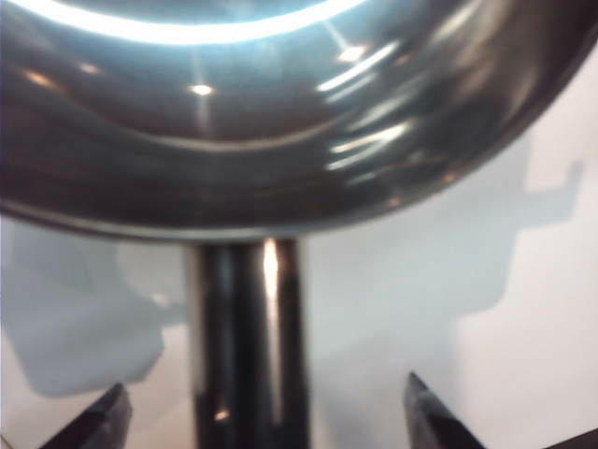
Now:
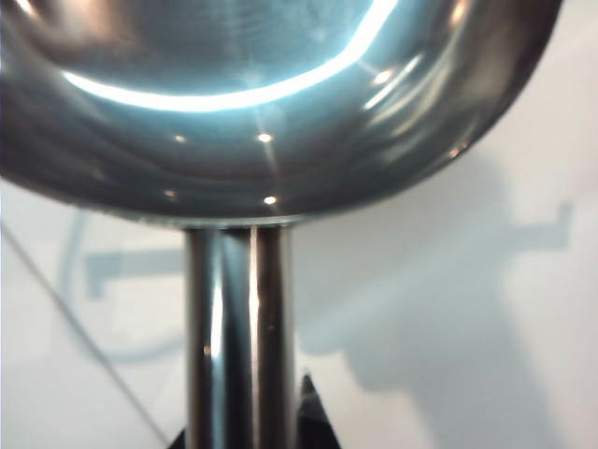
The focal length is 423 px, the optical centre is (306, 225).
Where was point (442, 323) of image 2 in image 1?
[393, 283]
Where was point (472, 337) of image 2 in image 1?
[421, 304]
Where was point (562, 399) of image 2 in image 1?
[487, 380]
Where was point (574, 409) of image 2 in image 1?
[495, 390]
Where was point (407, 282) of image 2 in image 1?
[368, 226]
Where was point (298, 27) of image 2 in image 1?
out of view
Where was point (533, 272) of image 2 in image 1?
[513, 241]
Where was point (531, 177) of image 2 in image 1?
[558, 121]
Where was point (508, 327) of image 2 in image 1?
[463, 299]
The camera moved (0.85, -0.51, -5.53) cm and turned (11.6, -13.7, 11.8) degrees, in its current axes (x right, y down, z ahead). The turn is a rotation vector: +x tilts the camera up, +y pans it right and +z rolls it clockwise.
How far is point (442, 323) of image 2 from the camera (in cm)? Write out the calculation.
In image 1: (393, 283)
Lens distortion: small
With the camera's turn undone = (393, 283) rotated by (-11.6, 13.7, -11.8) degrees = (535, 350)
Shift in x = 535 - 442 = 93 px
Pixels from centre = 535 - 306 = 229 px
Depth = (focal length * move right - pixels from centre * move ahead) / shift = (423 * 0.85 - 229 * (-5.53)) / 93 = (359.55 - (-1266.37)) / 93 = 1625.92 / 93 = 17.5 cm
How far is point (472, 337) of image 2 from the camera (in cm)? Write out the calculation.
In image 1: (421, 304)
Lens distortion: small
With the camera's turn undone = (421, 304) rotated by (-11.6, 13.7, -11.8) degrees = (577, 370)
Shift in x = 577 - 472 = 105 px
Pixels from centre = 577 - 306 = 271 px
Depth = (focal length * move right - pixels from centre * move ahead) / shift = (423 * 0.85 - 271 * (-5.53)) / 105 = (359.55 - (-1498.63)) / 105 = 1858.18 / 105 = 17.7 cm
